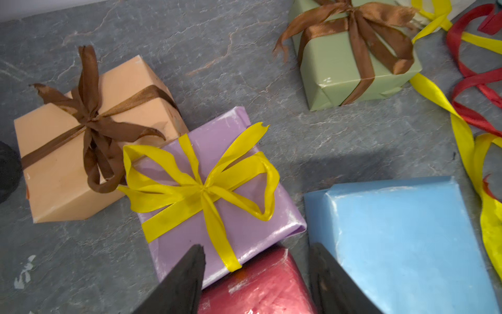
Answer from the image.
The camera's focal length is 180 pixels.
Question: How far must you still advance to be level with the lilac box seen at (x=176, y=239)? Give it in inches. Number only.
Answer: 1.9

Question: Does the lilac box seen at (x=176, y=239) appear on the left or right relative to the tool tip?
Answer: left

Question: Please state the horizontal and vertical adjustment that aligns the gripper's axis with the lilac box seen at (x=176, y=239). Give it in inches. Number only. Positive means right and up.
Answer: -2.7, -1.9

